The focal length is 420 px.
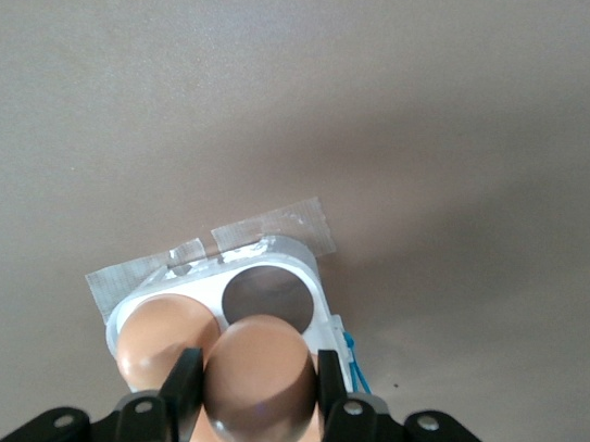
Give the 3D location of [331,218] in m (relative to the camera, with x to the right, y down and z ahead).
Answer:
(0.018, -0.001, 0.210)

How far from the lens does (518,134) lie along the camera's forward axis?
7.73 inches

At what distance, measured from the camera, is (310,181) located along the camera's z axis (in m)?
0.20

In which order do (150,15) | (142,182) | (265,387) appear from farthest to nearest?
(142,182) > (150,15) > (265,387)

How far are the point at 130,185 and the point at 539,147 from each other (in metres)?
0.20

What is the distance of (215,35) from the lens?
7.43 inches

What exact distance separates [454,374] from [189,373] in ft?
0.51

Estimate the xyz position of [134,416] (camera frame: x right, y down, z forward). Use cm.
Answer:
(-4.3, 5.2, 11.1)

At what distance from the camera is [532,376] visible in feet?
0.75

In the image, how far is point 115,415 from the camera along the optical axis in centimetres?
11.7

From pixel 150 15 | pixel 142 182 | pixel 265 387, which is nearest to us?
pixel 265 387

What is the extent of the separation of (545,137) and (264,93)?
133mm

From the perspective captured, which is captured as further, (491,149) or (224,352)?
(491,149)

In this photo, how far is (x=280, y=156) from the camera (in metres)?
0.20

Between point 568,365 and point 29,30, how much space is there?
1.048 ft

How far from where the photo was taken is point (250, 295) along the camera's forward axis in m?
0.19

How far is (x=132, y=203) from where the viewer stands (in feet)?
0.69

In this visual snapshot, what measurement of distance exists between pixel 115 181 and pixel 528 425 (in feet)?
0.86

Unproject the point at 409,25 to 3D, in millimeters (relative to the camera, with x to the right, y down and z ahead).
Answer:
(50, -86, 185)

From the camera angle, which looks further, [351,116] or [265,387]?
[351,116]

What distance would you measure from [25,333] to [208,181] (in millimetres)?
139

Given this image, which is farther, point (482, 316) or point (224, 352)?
point (482, 316)

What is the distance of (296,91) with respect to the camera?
0.19m
